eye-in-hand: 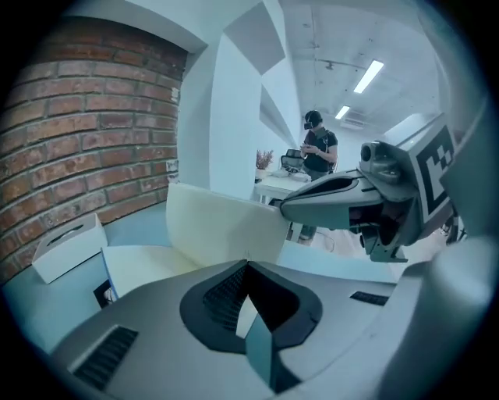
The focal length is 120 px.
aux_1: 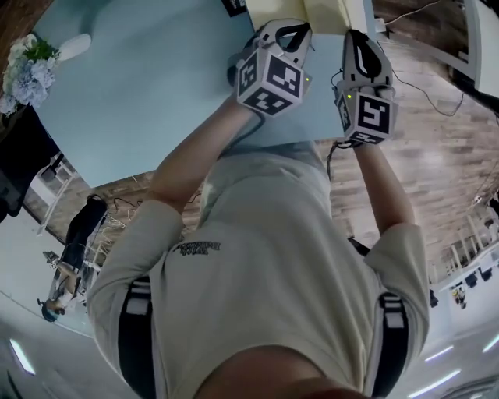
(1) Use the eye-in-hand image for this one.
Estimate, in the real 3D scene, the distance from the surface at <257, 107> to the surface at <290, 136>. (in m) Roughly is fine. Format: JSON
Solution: {"value_m": 2.20}
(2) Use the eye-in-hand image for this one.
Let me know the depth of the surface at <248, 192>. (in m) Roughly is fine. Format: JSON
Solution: {"value_m": 0.75}
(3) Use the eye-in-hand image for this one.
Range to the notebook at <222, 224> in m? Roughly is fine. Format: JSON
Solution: {"value_m": 0.16}
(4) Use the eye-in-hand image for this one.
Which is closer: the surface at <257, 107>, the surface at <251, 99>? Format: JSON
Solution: {"value": "surface at <251, 99>"}
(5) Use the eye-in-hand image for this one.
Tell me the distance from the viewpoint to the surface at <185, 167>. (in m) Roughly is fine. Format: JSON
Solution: {"value_m": 0.46}
